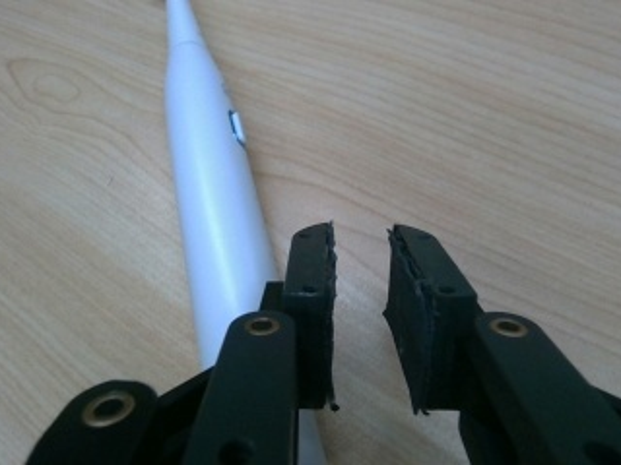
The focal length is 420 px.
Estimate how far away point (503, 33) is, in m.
0.171
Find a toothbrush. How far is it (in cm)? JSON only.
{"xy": [210, 183], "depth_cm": 13.3}
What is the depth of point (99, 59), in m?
0.184
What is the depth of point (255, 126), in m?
0.161
